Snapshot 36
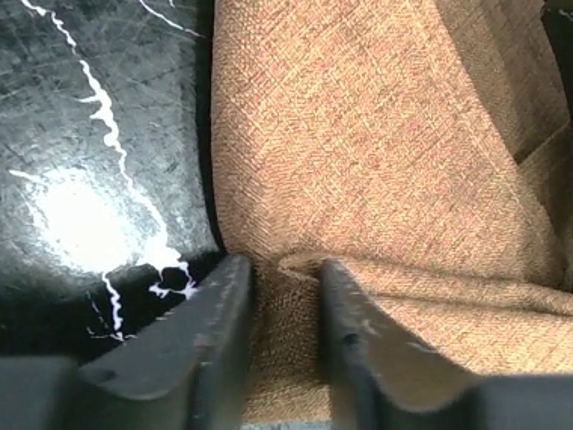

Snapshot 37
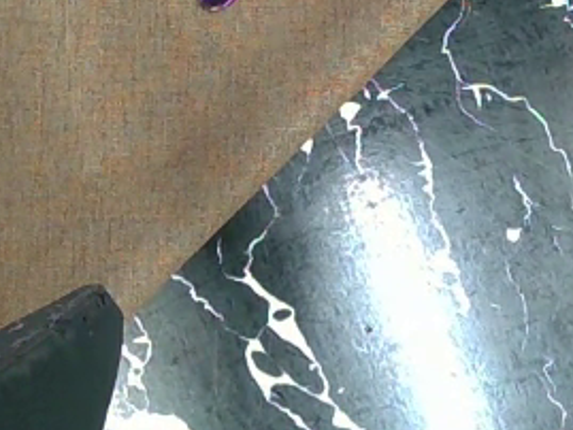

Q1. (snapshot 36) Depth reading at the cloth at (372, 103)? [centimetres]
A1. 16.4

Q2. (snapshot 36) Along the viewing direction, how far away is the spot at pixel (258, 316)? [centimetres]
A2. 15.1

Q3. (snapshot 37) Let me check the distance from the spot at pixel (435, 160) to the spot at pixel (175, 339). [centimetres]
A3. 12.1

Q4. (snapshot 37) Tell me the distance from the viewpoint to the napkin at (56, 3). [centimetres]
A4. 30.8

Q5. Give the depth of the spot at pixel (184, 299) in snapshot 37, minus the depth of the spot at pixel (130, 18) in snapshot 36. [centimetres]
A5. 17.7

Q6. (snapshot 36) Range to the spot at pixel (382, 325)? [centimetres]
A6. 10.1

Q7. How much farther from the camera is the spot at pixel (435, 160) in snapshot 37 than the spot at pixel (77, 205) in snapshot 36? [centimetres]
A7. 19.0

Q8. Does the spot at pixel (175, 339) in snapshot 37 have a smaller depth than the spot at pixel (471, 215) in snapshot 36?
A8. No.

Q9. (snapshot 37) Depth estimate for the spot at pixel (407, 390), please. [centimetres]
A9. 32.6

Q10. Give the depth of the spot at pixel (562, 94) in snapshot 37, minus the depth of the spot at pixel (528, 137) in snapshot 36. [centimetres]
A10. 11.5

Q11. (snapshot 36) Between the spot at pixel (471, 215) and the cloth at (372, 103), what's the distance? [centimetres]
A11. 5.2

